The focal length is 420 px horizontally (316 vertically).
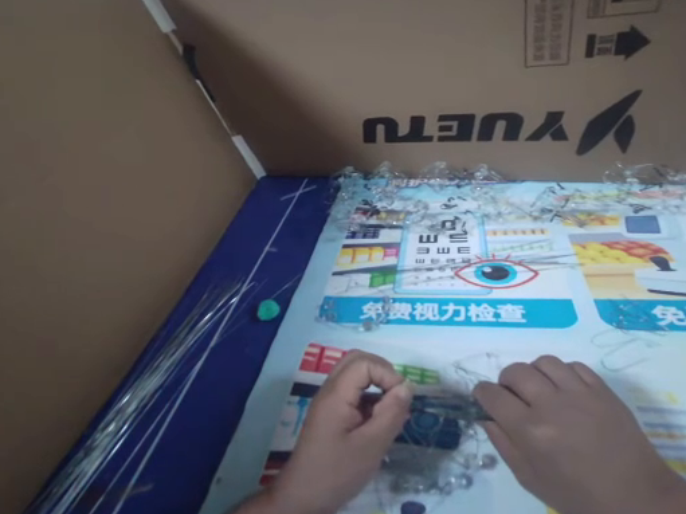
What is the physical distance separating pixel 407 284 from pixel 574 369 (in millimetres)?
205

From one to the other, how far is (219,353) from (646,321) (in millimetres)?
406

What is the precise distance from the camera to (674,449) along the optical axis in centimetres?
32.6

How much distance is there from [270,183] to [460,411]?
561 mm

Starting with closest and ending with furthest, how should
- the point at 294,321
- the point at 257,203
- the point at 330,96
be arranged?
the point at 294,321
the point at 330,96
the point at 257,203

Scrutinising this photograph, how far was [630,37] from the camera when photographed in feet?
1.169

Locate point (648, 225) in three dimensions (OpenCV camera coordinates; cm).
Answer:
(35.2, -4.7, 47.1)

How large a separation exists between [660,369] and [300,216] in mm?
467

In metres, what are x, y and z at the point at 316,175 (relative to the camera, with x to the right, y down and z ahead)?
(-0.049, -0.191, 0.735)

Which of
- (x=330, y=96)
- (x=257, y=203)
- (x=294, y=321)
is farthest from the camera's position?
(x=257, y=203)

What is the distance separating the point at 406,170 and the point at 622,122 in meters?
0.301

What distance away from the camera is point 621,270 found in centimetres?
43.6

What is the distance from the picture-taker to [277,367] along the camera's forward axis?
0.451 m

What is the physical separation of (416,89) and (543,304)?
14.37 inches

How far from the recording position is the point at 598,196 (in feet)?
1.596

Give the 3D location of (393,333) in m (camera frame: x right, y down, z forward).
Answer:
(0.050, 0.092, 0.448)

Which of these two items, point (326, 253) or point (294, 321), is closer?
point (294, 321)

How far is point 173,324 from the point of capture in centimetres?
53.3

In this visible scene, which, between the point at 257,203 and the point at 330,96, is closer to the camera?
the point at 330,96

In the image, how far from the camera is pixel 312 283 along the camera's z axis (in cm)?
52.2

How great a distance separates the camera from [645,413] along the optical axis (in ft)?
1.137

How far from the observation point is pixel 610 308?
0.410 metres

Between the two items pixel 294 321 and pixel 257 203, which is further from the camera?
pixel 257 203
